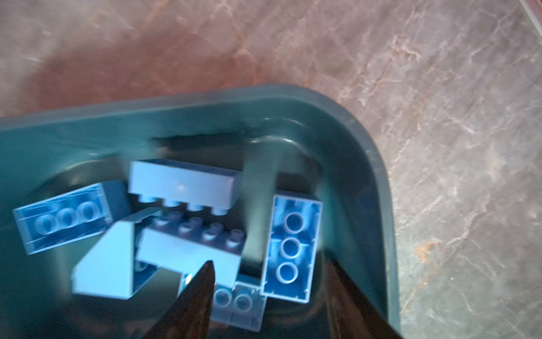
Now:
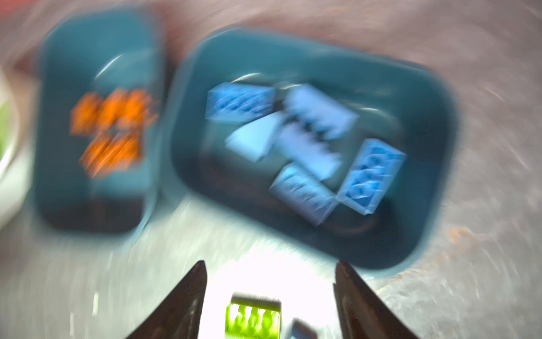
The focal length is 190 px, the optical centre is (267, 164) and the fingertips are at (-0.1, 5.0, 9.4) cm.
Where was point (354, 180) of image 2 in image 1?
[278, 256]
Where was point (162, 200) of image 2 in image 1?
out of view
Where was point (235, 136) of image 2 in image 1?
[79, 278]
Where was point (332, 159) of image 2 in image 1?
[235, 243]
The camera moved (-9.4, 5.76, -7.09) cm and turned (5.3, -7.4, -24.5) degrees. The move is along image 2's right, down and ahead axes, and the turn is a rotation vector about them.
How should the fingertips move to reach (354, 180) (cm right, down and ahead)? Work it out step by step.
Match in image 1: (278, 256)
Lens distortion: small
Without the rotation = (278, 256) rotated by (-5.3, 7.4, 24.5) degrees = (258, 280)
Disparity in y = 280 - 180 = 100 px
Pixels from centre = 280 - 164 = 116 px
Depth = (focal length * move down - pixels from centre * move ahead) / disparity = (190 * 5.76 - 116 * (-7.09)) / 100 = (1094.4 - (-822.44)) / 100 = 1916.84 / 100 = 19.2 cm
Right of the camera = (x - centre x) * depth / focal length = (354 - 267) * 19.2 / 190 = 8.8 cm
Down from the camera = (y - centre y) * depth / focal length = (180 - 164) * 19.2 / 190 = 1.6 cm
From the fingertips = (right, down, depth) - fingertips = (8.8, 1.6, 19.2) - (-0.1, 5.0, 9.4) = (8.9, -3.4, 9.8) cm
Between the fingers? no
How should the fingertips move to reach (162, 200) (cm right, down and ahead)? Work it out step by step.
Match in image 1: out of view, so can't triangulate
Depth by eye: about 21.5 cm
Right of the camera: about -11.9 cm
Down from the camera: about 3.8 cm
From the fingertips = (right, down, depth) - fingertips = (-11.9, 3.8, 21.5) - (-0.1, 5.0, 9.4) = (-11.8, -1.2, 12.1) cm
Between the fingers? no
